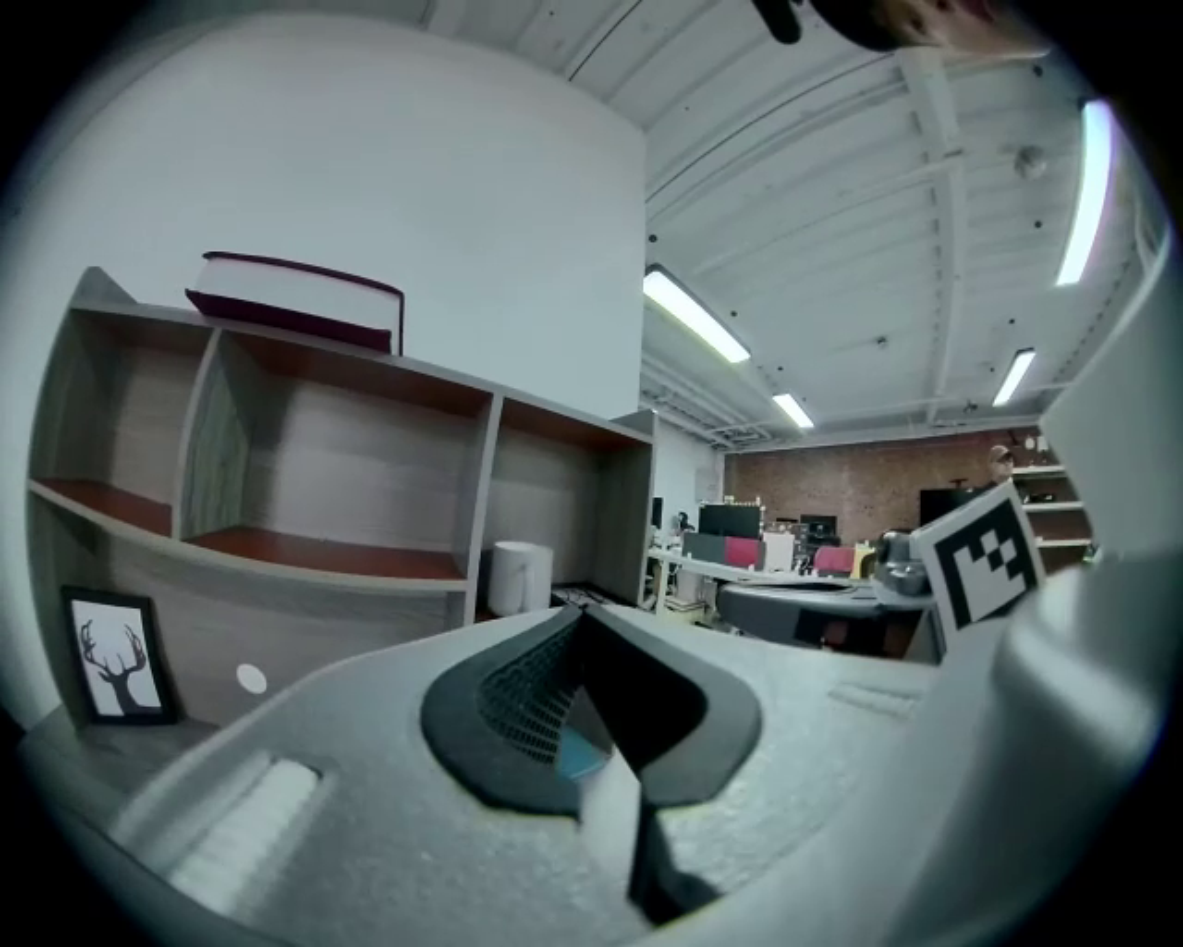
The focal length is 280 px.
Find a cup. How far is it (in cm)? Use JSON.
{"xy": [516, 579], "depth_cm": 32.8}
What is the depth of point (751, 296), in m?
1.883
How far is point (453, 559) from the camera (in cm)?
33.6
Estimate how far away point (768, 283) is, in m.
1.703
